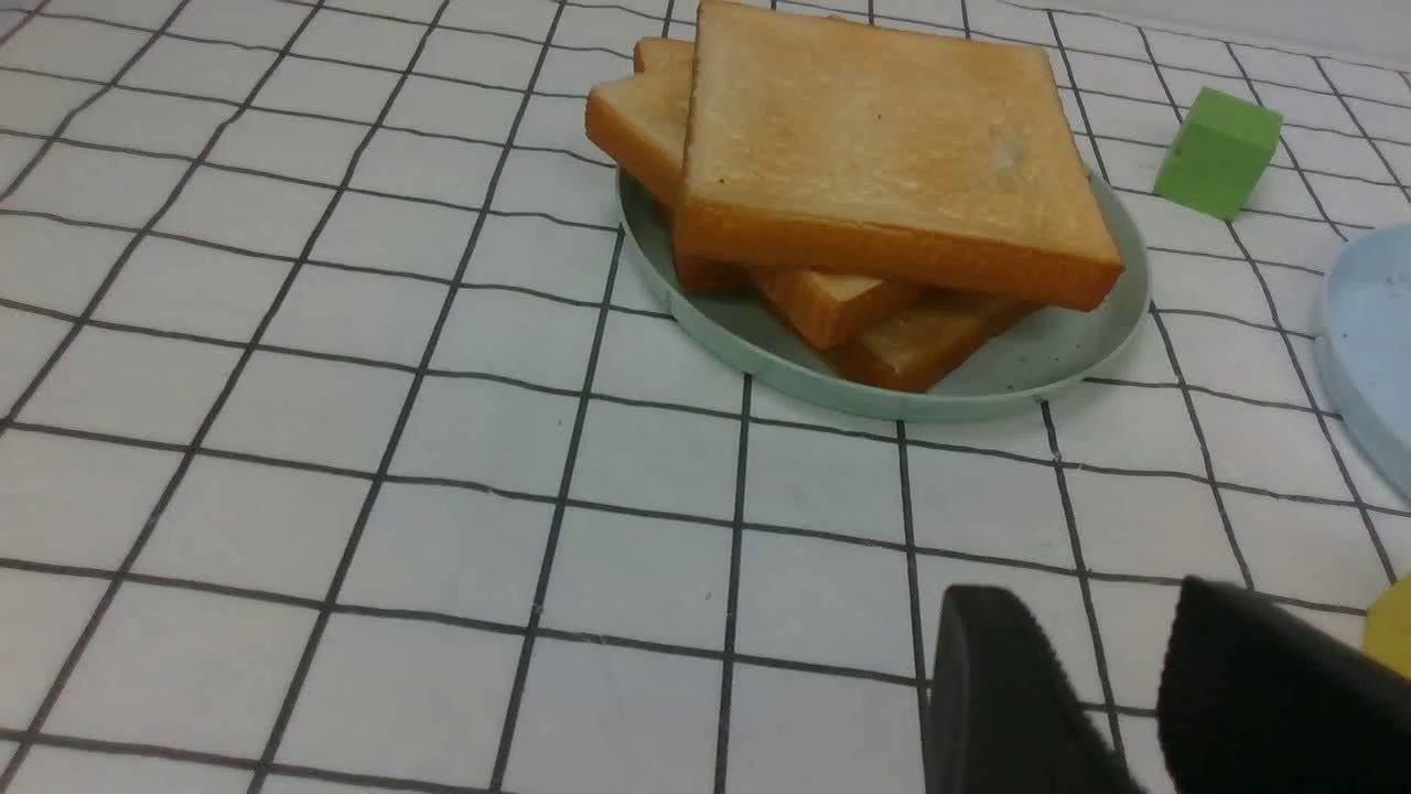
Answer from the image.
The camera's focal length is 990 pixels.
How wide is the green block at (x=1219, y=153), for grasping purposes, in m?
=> 0.036 meters
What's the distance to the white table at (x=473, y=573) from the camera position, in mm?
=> 247 millimeters
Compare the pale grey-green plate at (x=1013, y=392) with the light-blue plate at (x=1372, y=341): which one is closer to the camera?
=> the pale grey-green plate
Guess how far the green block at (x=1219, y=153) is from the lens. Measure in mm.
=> 393 millimeters
